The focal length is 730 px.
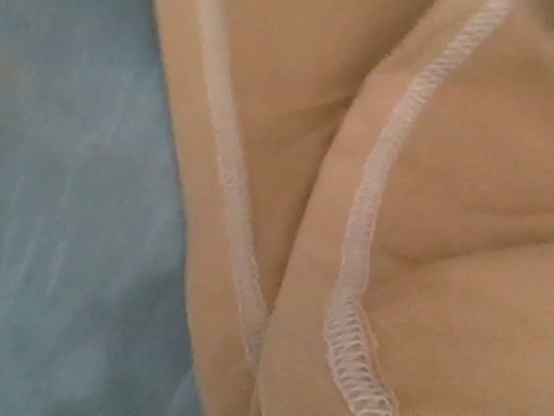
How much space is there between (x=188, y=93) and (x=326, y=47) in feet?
0.134

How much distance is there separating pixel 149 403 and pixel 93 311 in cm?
2.8

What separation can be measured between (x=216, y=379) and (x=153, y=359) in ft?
0.056

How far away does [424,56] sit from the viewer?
0.201 m

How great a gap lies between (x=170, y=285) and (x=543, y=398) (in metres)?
0.103

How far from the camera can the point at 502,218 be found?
0.203 meters

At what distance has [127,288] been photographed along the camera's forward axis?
0.190m

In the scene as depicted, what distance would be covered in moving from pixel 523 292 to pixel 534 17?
0.257 feet

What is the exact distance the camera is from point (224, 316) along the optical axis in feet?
0.619

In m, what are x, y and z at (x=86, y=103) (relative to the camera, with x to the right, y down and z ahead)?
(-0.050, -0.028, 0.196)

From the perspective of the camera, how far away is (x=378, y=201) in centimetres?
19.6

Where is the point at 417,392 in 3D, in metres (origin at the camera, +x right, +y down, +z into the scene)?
(0.036, 0.047, 0.185)

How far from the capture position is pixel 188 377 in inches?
7.45

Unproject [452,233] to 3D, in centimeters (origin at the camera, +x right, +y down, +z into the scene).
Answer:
(4.9, 0.7, 20.1)

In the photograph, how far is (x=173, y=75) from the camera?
198 mm

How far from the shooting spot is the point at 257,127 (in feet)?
0.662

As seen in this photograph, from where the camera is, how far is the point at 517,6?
204 mm

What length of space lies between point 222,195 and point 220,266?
0.019 metres
